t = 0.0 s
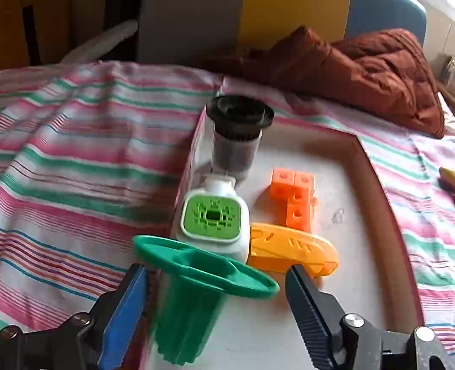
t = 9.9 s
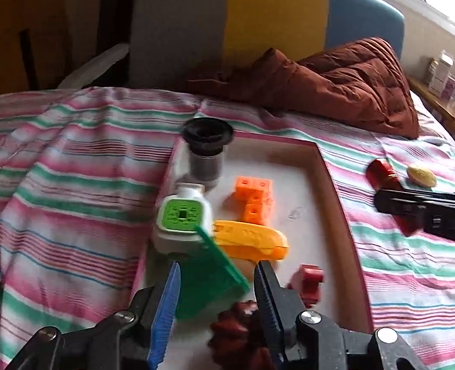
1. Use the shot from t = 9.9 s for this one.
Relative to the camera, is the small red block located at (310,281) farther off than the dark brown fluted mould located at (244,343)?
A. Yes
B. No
A
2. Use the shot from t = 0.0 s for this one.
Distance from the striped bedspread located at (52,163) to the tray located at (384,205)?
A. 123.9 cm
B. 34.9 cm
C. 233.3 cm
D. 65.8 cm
B
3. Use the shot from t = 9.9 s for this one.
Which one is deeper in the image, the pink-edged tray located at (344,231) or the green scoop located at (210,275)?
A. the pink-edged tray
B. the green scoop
A
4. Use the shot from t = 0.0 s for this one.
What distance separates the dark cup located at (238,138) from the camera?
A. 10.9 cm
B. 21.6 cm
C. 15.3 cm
B
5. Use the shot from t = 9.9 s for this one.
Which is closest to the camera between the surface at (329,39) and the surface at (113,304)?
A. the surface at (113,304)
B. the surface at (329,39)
A
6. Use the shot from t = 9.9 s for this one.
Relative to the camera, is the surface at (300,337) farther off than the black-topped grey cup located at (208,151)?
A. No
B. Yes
A
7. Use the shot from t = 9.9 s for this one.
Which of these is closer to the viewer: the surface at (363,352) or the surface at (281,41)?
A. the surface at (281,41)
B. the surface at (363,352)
B
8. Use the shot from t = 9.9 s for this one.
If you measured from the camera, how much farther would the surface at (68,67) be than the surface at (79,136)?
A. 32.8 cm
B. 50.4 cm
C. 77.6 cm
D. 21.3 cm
C
